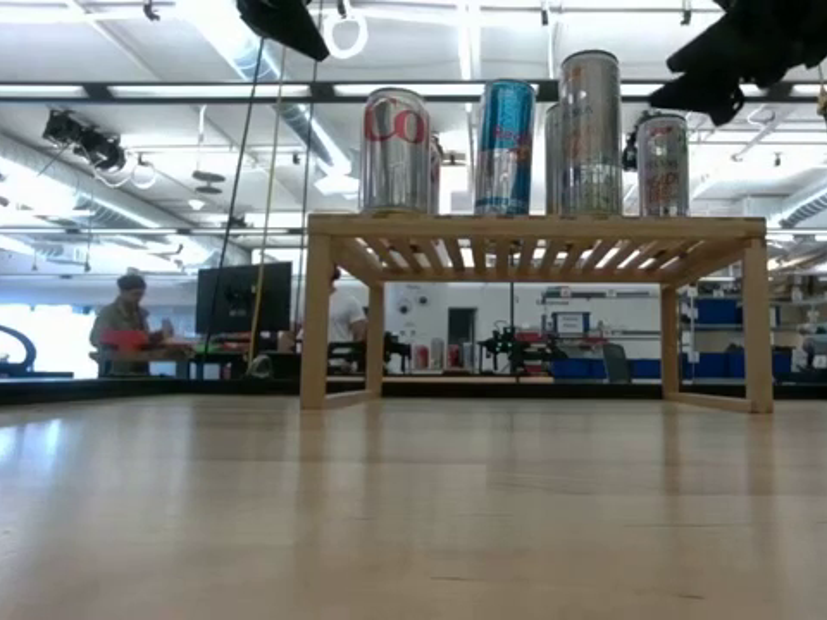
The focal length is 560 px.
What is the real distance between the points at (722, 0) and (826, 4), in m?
0.14
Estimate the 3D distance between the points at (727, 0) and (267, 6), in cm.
37.6
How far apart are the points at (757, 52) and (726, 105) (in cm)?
8.3
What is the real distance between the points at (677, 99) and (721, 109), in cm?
4.4
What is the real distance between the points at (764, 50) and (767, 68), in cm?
7.4
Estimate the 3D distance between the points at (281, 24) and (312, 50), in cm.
3.4
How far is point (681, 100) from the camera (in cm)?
48.3
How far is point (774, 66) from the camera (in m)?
0.46
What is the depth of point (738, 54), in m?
0.41
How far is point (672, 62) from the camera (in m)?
0.42
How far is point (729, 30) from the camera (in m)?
0.42
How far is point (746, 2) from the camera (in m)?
0.41
